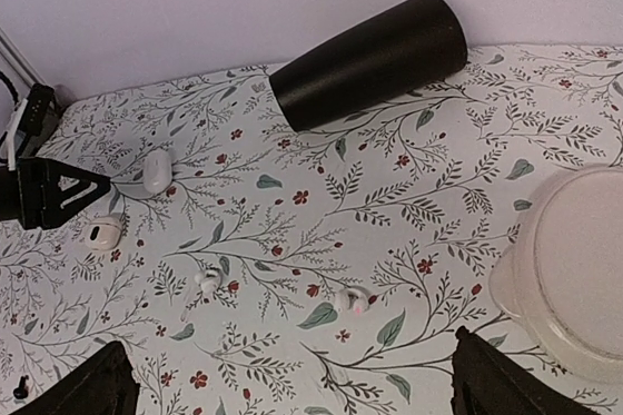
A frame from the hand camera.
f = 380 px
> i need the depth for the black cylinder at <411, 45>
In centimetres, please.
That's 35.7 cm.
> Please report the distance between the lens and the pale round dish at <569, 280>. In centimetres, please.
Close to 21.2 cm.
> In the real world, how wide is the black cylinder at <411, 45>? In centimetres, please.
8.5 cm
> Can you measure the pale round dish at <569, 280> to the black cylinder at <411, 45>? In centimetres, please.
Close to 26.3 cm.
